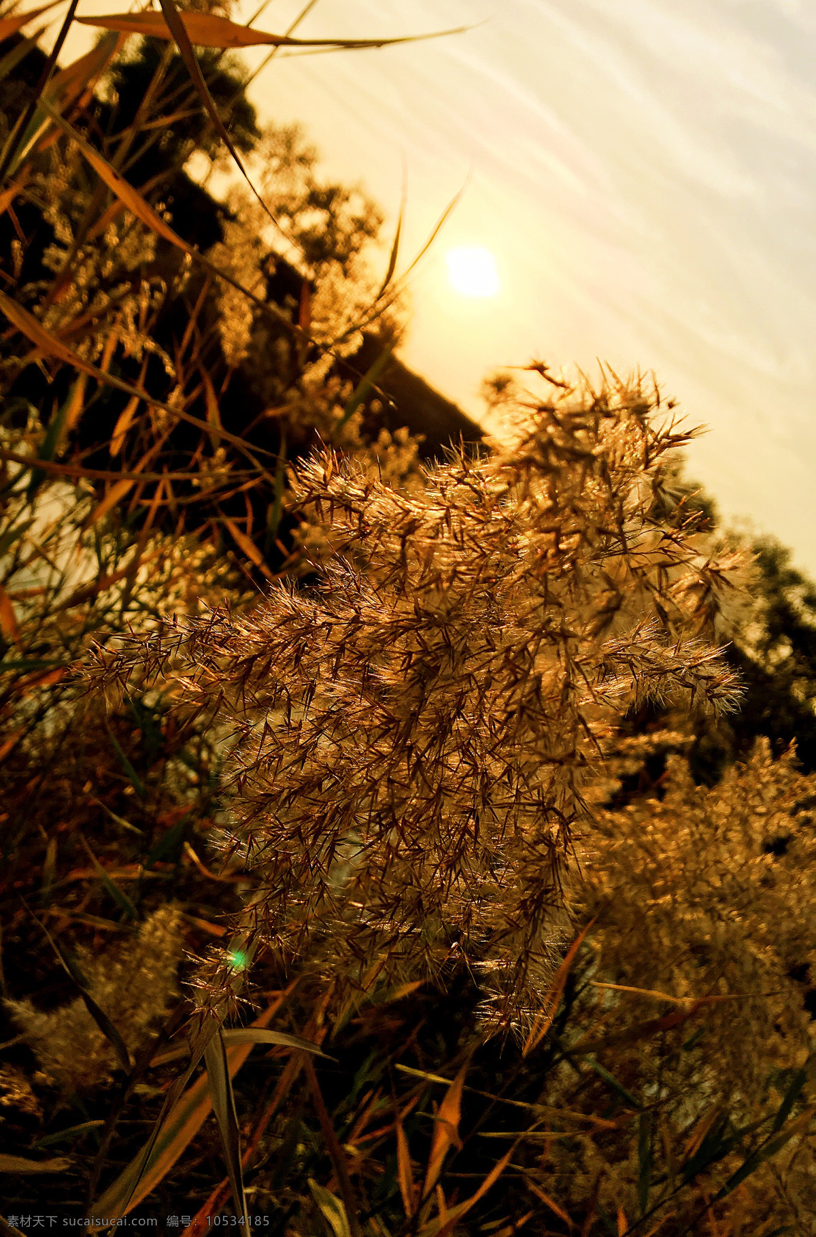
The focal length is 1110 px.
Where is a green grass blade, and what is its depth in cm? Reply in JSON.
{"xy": [226, 1118], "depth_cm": 38.9}
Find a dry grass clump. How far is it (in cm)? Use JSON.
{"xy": [447, 697], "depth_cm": 44.6}
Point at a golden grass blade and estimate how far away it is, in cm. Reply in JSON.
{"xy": [228, 33], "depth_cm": 45.5}
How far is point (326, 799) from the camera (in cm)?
44.4
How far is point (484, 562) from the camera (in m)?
0.442
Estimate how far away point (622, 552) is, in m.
0.445
